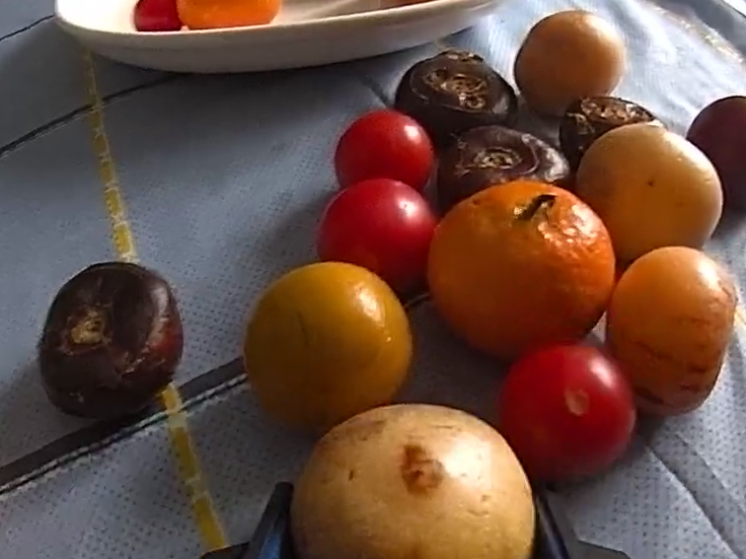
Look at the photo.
Would a hand coming straight in from the right edge of the frame pass the tan round fruit at pixel 412,517's horizontal position before reaching the cherry tomato at pixel 566,405's? No.
From the camera's view, is the claim 'the cherry tomato at pixel 566,405 is not left of the tan round fruit at pixel 412,517' mistaken? No.
